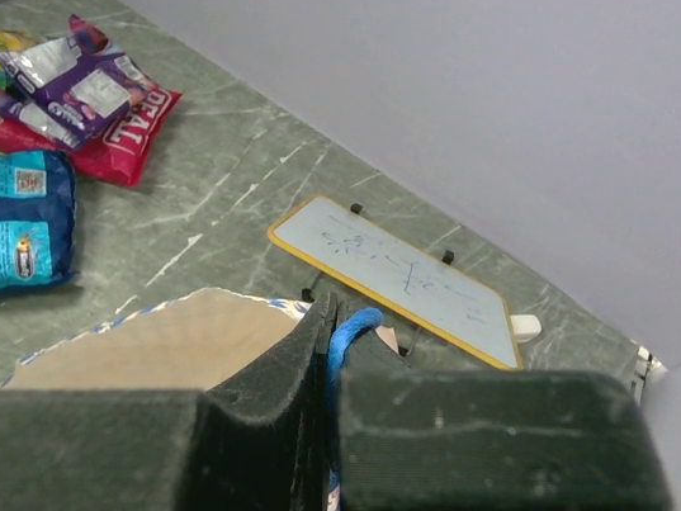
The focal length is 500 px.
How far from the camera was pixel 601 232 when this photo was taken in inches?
25.77

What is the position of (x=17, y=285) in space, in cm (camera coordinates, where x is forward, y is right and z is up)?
(52.3, -33.3, -3.1)

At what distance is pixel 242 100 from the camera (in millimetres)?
792

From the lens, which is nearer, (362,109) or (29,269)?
(29,269)

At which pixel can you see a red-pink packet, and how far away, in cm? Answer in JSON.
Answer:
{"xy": [127, 140], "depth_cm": 63.9}

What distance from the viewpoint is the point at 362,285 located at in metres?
0.500

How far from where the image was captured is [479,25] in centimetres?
56.6

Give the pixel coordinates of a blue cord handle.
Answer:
(354, 329)

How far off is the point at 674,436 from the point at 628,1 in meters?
0.533

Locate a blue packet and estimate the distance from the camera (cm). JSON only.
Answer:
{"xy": [3, 223], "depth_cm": 53.0}

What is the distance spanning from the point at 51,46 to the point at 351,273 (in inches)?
17.16

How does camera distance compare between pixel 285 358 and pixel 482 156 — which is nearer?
pixel 285 358

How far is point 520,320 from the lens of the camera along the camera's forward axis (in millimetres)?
653

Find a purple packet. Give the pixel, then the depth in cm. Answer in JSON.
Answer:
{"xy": [77, 88], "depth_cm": 60.0}

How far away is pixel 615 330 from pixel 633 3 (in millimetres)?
468

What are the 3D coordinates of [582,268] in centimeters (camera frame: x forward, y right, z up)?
(70.9, 35.2, -1.8)

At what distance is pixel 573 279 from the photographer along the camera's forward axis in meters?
0.731

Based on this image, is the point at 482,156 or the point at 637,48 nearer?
the point at 637,48

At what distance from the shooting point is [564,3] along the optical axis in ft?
1.649

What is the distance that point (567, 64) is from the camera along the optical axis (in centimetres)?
54.1

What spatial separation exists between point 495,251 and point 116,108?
56.4cm
